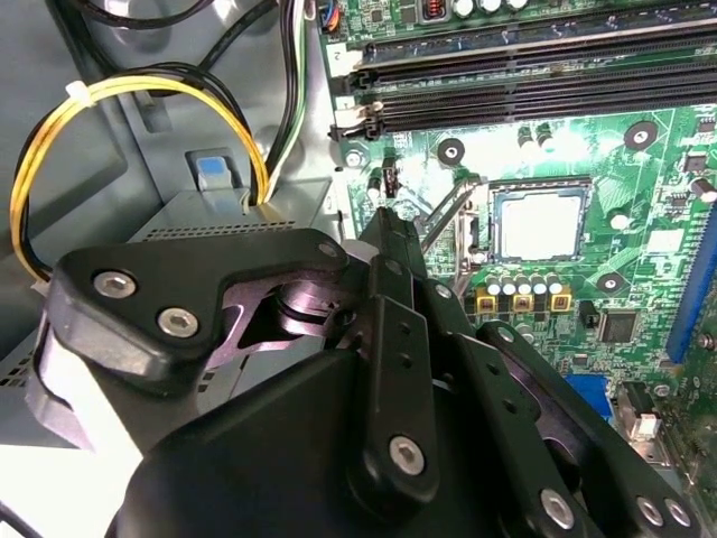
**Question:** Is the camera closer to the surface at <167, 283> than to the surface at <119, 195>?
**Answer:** yes

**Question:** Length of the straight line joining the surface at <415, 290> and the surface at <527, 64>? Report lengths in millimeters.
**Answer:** Looks like 102 mm.

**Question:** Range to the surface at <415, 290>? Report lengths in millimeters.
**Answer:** 127 mm from the camera.

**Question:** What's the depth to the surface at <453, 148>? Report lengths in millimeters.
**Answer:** 193 mm or so.

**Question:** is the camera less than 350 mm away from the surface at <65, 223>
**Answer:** yes

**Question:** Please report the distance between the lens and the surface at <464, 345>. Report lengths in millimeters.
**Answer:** That's 98 mm.

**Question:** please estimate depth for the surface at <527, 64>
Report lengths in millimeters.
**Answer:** Roughly 164 mm from the viewpoint.

